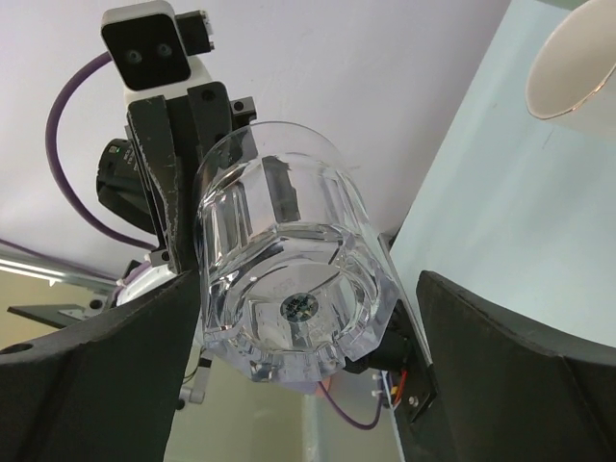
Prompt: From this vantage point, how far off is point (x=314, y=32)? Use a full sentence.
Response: Point (x=314, y=32) is at a depth of 63.3 cm.

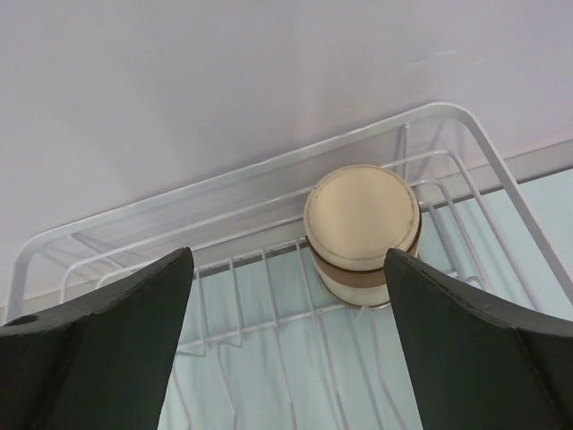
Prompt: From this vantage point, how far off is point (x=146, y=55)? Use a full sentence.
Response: Point (x=146, y=55) is at a depth of 15.2 cm.

